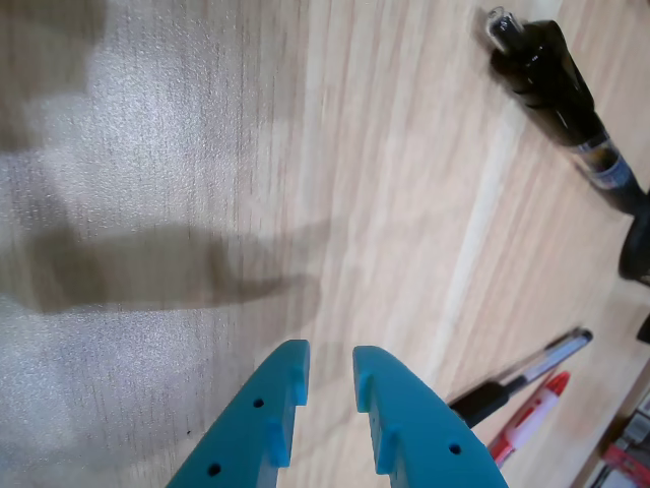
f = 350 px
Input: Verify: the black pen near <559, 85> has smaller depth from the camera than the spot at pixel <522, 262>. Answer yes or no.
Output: Yes.
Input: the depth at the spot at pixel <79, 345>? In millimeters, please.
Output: Approx. 122mm.
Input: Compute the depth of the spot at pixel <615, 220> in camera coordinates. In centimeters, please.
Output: Approx. 30.2cm.
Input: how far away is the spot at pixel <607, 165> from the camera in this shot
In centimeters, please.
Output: Approx. 22.5cm.
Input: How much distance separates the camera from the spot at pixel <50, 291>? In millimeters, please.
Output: Approx. 112mm.
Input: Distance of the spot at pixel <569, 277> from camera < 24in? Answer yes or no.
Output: Yes.
